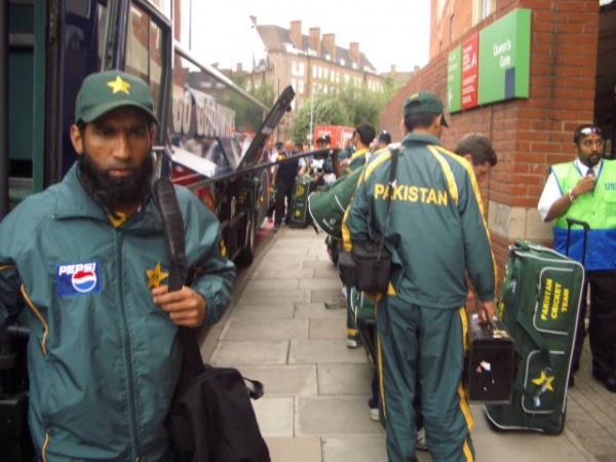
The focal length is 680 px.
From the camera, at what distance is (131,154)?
2.02 m

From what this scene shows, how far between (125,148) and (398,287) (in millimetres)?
1753

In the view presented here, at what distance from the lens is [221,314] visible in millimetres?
2141

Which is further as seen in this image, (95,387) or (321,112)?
(321,112)

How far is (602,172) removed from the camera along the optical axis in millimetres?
4664

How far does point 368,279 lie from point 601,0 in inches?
167

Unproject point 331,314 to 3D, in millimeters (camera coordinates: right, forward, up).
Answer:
(238, 7031, -863)

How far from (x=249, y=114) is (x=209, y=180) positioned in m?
3.73

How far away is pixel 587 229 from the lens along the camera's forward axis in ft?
15.1

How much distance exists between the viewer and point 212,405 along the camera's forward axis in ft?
6.61

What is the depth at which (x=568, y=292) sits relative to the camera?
388 cm

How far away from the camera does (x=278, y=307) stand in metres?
7.39

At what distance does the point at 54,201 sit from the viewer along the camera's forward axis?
76.5 inches

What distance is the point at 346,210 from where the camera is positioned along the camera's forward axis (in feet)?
12.8

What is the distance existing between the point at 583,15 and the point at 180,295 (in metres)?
5.19

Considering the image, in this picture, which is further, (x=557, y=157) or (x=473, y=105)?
(x=473, y=105)

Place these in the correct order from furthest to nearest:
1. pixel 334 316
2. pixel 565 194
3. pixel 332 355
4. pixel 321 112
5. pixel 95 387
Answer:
pixel 321 112 → pixel 334 316 → pixel 332 355 → pixel 565 194 → pixel 95 387

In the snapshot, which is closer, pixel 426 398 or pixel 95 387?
pixel 95 387

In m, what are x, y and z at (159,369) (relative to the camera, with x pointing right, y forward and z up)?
(-0.42, 1.95, -0.39)

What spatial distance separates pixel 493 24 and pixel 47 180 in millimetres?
5053

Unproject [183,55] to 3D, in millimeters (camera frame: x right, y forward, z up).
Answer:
(-994, 5434, 1395)

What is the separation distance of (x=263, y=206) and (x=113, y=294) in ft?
32.3

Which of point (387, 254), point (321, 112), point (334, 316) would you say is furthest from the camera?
point (321, 112)
